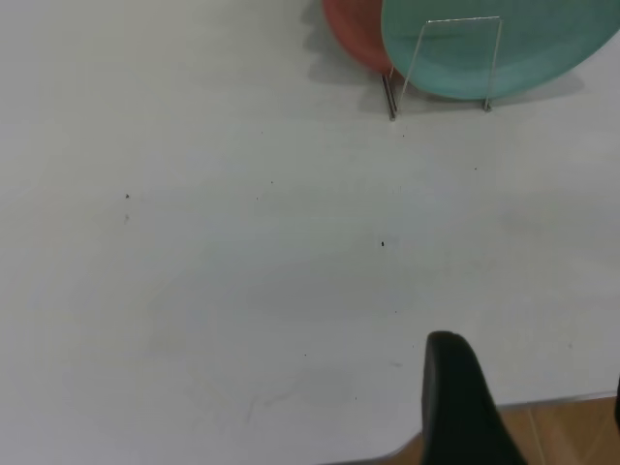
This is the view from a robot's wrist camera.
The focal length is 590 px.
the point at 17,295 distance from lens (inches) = 18
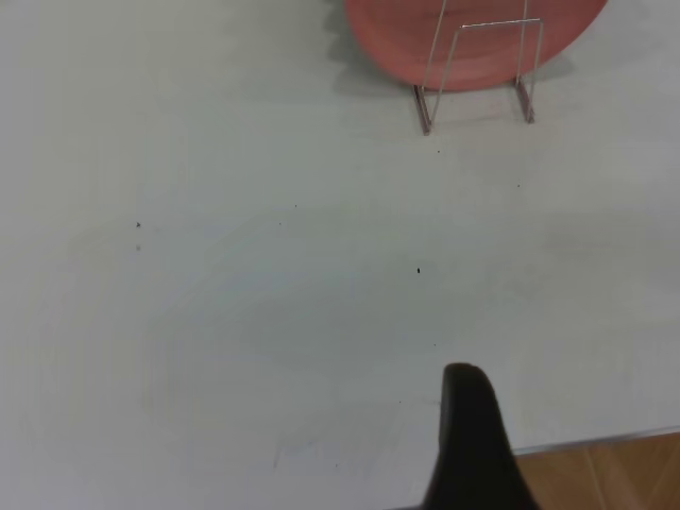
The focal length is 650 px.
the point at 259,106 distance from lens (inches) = 22
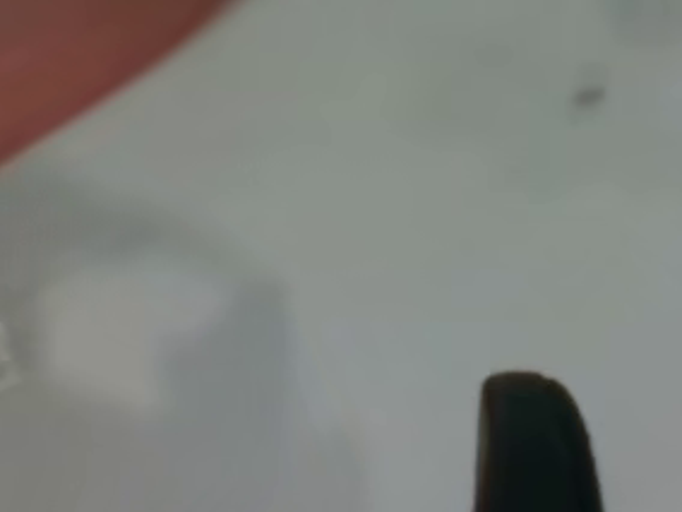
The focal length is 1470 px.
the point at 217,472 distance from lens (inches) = 13
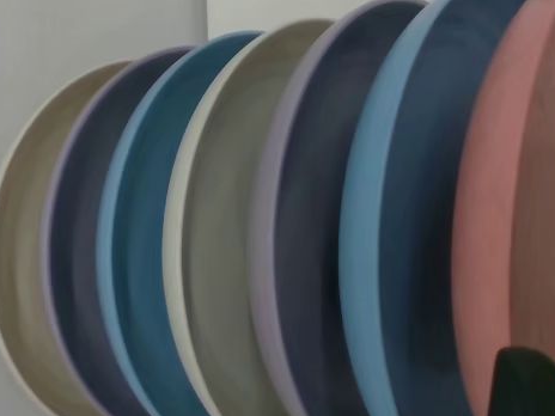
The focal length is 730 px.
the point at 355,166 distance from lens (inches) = 8
